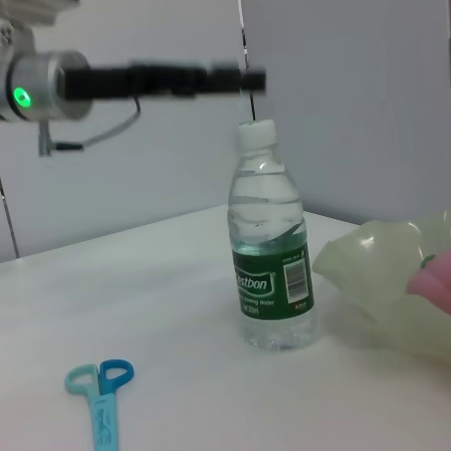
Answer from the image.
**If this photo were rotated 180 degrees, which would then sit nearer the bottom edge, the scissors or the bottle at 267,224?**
the bottle

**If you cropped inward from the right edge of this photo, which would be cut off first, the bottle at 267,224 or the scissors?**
the bottle

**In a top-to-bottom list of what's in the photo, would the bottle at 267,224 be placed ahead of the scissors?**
yes

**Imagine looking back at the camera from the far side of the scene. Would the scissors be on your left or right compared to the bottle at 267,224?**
right

